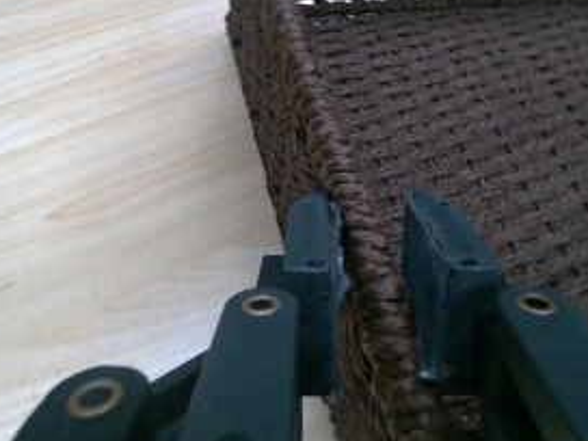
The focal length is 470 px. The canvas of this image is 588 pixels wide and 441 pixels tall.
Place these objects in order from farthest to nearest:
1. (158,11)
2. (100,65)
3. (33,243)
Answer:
(158,11)
(100,65)
(33,243)

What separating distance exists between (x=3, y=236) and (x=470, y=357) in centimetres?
21.3

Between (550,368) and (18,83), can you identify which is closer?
(550,368)

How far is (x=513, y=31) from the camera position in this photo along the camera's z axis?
0.286 meters

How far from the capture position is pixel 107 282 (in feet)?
0.687

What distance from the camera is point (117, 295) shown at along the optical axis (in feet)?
0.678

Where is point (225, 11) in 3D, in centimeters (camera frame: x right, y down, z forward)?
(-4.4, -13.6, 30.2)

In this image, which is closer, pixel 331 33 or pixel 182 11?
pixel 331 33

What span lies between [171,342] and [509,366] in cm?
15.8

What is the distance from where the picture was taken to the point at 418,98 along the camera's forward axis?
0.826 feet

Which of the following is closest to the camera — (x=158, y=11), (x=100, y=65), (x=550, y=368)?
(x=550, y=368)

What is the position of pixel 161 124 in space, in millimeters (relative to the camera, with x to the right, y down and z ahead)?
(-71, -52, 254)

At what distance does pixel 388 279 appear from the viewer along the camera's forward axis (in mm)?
93

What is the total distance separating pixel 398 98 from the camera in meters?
0.251

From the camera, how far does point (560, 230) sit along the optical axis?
219 mm

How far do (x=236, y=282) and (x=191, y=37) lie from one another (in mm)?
164

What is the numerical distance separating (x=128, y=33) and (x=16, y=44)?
0.206ft

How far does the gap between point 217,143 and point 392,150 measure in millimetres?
92

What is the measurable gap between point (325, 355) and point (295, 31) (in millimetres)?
123

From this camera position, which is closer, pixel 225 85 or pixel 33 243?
pixel 33 243

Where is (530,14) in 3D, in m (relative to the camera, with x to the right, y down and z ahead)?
(0.157, -0.137, 0.296)

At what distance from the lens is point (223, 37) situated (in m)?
0.290

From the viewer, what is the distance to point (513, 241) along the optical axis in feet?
0.700
